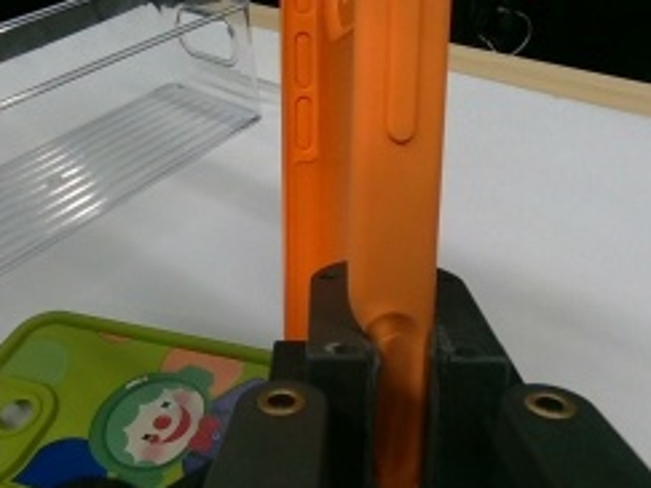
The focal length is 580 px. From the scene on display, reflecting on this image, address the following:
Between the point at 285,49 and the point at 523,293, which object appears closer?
the point at 285,49

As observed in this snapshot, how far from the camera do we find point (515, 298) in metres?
0.241

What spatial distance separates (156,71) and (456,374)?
1.068 feet

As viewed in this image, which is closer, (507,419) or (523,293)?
(507,419)

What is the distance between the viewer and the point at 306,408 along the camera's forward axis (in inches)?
2.63

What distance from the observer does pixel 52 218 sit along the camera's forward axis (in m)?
0.304

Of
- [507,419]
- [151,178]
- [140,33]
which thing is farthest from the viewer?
[140,33]

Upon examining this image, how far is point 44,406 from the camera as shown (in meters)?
0.196

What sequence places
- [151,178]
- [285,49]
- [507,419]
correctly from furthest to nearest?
[151,178] → [285,49] → [507,419]

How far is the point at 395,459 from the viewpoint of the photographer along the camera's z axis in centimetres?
8.0

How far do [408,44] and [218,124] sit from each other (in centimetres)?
31.7

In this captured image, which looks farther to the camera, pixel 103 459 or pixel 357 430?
pixel 103 459

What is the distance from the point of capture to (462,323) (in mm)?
81

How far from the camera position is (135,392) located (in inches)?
7.92

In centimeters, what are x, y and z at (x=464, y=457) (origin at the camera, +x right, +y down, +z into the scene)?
(1.8, 2.7, 7.4)

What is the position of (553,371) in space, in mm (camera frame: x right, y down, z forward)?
(83, 47, 212)

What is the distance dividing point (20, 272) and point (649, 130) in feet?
1.141

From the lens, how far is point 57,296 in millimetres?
258

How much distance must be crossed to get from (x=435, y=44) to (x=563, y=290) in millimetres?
199

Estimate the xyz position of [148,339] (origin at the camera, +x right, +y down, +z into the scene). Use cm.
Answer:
(-6.7, 3.6, 21.9)

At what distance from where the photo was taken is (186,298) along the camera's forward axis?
253 millimetres

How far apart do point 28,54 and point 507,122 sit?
0.287 m

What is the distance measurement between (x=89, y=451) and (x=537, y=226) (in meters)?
0.214
